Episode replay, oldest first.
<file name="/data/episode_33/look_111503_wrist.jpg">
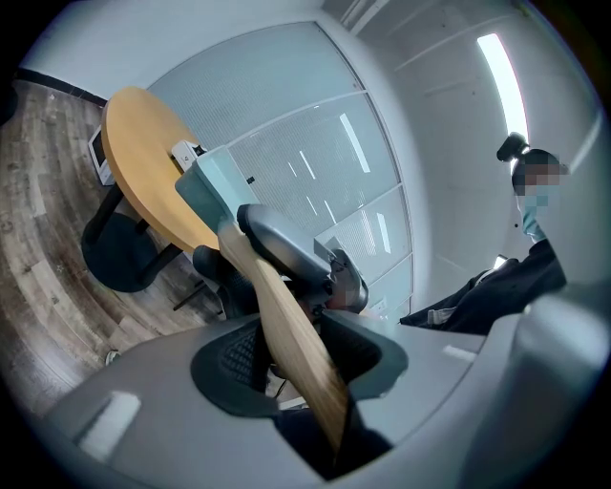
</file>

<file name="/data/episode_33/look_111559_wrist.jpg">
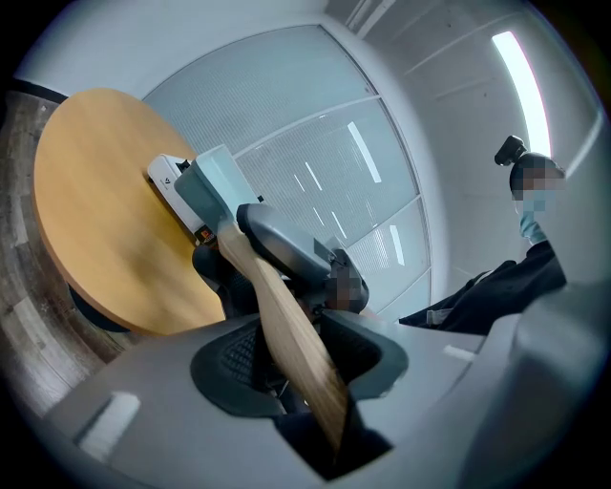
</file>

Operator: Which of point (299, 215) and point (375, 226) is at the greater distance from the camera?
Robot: point (375, 226)
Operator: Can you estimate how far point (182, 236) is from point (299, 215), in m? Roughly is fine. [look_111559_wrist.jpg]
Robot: 0.9 m
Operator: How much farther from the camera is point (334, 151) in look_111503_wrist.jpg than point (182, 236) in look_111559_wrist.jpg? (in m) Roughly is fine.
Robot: 0.9 m
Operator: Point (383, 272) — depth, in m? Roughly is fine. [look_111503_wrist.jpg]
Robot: 1.9 m
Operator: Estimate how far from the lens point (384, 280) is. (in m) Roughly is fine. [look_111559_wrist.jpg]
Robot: 1.5 m
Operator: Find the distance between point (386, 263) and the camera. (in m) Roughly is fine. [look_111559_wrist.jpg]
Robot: 1.4 m
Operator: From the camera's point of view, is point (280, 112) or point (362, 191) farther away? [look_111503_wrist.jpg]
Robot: point (362, 191)
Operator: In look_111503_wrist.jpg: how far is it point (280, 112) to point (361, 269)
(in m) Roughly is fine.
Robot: 1.9 m
